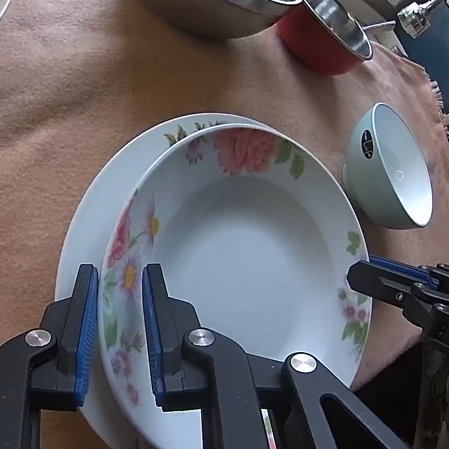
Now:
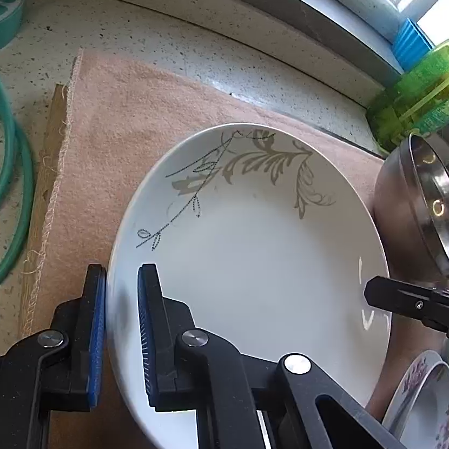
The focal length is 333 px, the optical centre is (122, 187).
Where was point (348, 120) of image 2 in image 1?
out of view
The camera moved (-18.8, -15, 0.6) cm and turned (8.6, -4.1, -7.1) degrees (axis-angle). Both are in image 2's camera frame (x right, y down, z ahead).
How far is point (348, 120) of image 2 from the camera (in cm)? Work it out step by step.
In image 1: out of view, so can't triangulate
Estimated depth ~ 37.0 cm
